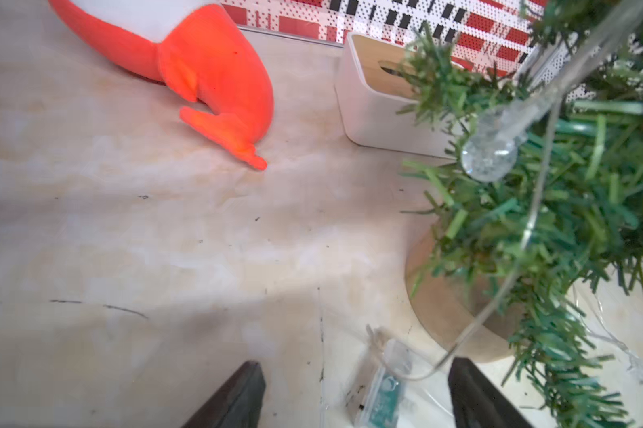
In the gripper's own coordinates, how far up or down is the small battery pack seen at [380, 399] from its approach axis? A rough figure will do. Reply in plain English.

You need 8 cm down.

I'm aiming for the small battery pack seen at [380, 399]: left or right from here? Reply in plain English.

Pretty sure it's right.

Could you estimate how far the small battery pack seen at [380, 399] is from the camera? A rough figure will do. Reply in plain English.

Estimated at 16 cm.

